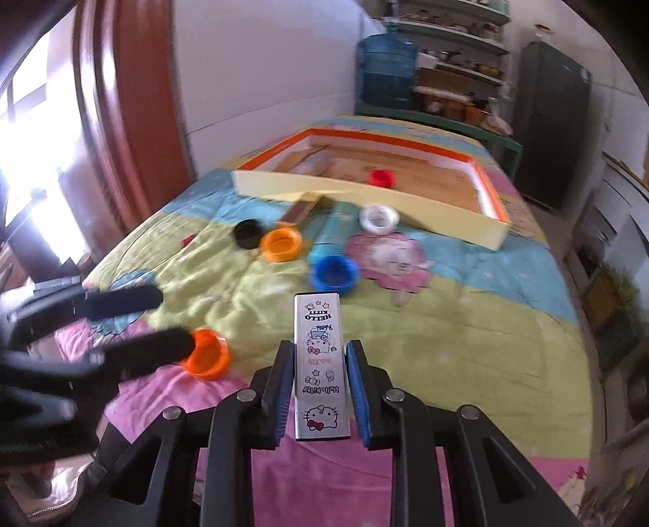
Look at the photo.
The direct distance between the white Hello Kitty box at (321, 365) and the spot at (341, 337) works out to 1.7 centimeters.
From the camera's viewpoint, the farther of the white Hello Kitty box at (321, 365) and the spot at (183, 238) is the spot at (183, 238).
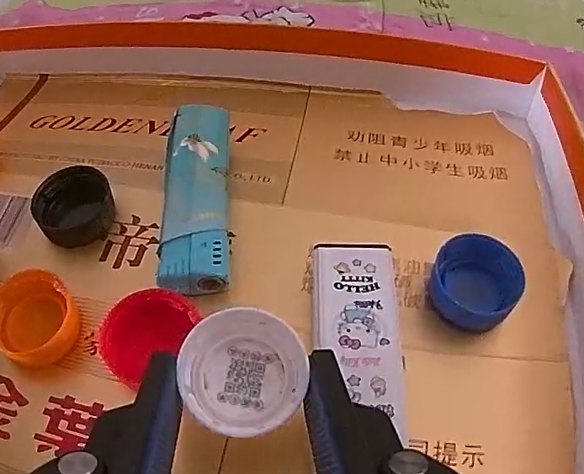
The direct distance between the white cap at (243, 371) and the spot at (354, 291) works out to 4.6 centimeters.
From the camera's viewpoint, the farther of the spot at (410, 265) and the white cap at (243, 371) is the spot at (410, 265).
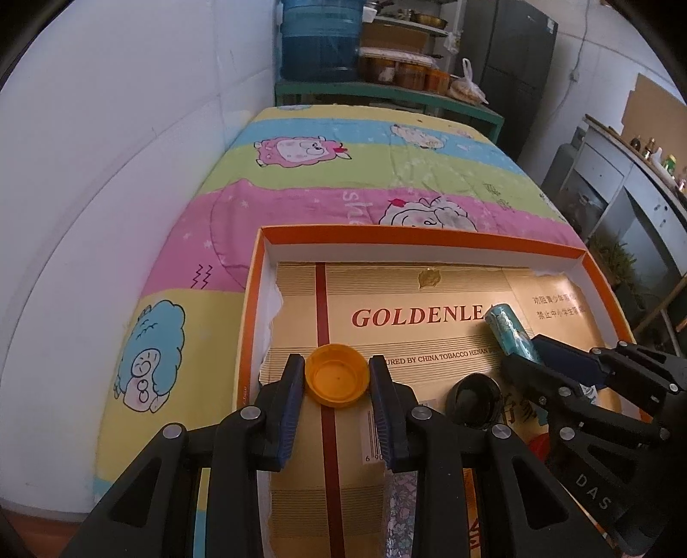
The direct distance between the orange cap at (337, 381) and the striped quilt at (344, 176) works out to 21.5 centimeters.
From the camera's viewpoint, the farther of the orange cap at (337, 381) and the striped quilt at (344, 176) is the striped quilt.
